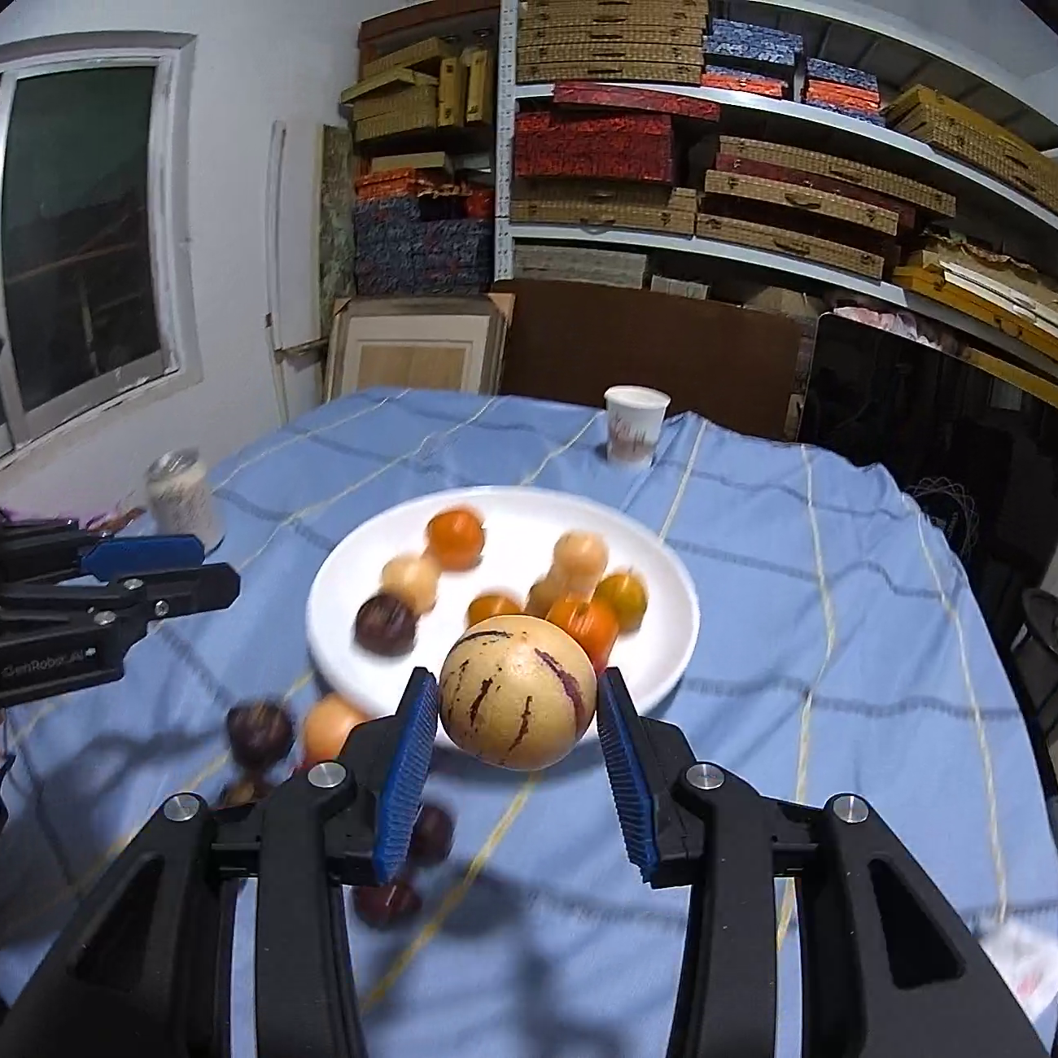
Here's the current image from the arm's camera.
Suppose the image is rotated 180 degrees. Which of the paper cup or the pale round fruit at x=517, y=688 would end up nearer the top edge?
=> the pale round fruit
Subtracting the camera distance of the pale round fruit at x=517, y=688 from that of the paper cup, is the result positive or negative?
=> positive
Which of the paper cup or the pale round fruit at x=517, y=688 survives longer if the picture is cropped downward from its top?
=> the pale round fruit
